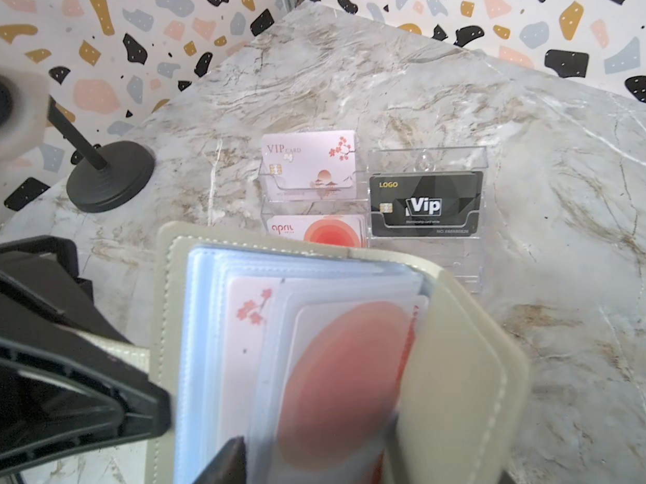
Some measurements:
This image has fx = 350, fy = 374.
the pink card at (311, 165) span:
9.0 cm
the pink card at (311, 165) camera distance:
31.7 cm
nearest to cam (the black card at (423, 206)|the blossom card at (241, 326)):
the blossom card
